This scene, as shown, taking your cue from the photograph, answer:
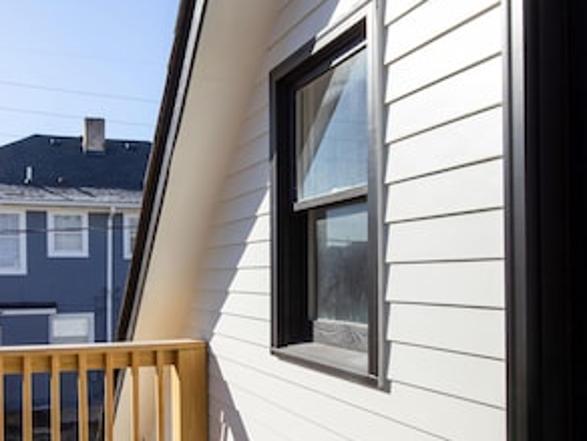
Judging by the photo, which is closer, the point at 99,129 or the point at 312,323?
the point at 312,323

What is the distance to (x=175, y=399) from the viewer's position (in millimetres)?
3423

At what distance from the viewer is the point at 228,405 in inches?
124

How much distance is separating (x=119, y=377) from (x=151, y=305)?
0.89 meters

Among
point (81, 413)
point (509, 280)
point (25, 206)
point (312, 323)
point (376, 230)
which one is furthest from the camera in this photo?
point (25, 206)

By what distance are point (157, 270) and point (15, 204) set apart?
33.4 ft

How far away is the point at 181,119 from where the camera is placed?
3111mm

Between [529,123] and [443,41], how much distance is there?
0.44m

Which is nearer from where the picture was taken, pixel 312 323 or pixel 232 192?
pixel 312 323

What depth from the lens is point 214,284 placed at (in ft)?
11.5

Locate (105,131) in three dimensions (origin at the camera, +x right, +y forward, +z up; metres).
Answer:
(-4.74, 15.59, 2.20)

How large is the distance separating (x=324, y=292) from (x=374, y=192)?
73cm

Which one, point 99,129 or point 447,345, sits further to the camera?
point 99,129

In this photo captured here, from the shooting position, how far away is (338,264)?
2.46 meters

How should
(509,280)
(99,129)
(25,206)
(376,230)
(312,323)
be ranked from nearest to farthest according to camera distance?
(509,280)
(376,230)
(312,323)
(25,206)
(99,129)

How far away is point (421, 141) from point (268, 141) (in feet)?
3.94

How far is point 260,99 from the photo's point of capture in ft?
9.87

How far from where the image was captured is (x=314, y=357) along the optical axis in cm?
234

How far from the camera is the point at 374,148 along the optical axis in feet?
6.45

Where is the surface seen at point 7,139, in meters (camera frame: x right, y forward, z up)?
(-6.83, 14.50, 1.92)

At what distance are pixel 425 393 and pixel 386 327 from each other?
24 cm

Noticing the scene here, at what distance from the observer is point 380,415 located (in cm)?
190

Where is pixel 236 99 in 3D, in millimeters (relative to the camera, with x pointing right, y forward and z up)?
(-293, 3139, 580)
